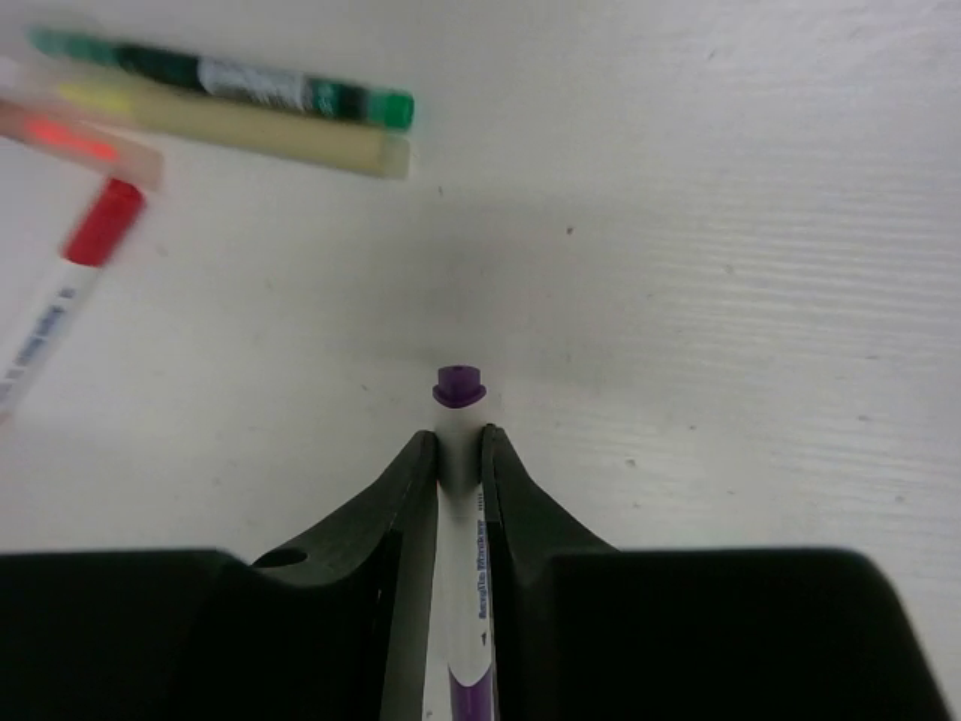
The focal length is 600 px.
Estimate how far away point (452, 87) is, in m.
0.157
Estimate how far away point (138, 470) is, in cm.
22.5
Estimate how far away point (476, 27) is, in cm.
15.1
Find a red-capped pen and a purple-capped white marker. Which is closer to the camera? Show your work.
Red-capped pen: pixel (63, 293), depth ~ 19.6 cm
Purple-capped white marker: pixel (457, 392), depth ~ 13.6 cm
Comparison: 13.6 < 19.6
Closer to the camera: purple-capped white marker
